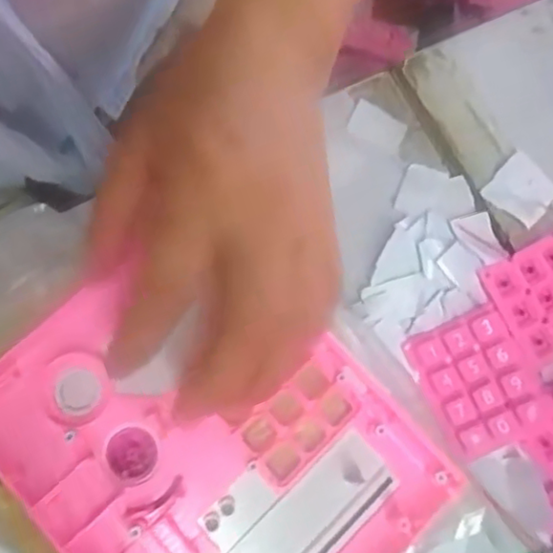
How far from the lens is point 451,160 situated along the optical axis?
0.34 metres

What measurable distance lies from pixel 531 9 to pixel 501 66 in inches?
1.75

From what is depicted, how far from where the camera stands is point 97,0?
0.822 feet

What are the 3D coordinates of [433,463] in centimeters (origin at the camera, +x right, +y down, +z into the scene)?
(6.2, 7.4, 26.8)

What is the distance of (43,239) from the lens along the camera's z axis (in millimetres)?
276

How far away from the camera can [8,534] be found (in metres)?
0.25

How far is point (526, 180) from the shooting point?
33.0cm

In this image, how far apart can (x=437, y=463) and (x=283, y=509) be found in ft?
0.21

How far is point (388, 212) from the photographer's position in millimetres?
327

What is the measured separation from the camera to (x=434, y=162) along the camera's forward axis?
33.8cm

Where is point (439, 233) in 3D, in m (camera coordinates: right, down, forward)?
(0.080, -0.023, 0.323)

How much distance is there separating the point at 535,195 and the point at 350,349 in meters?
0.13

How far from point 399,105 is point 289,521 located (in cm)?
21.6

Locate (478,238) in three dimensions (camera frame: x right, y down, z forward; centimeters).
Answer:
(9.8, -2.0, 31.9)

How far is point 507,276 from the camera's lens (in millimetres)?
309

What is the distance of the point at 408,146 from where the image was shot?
340 millimetres
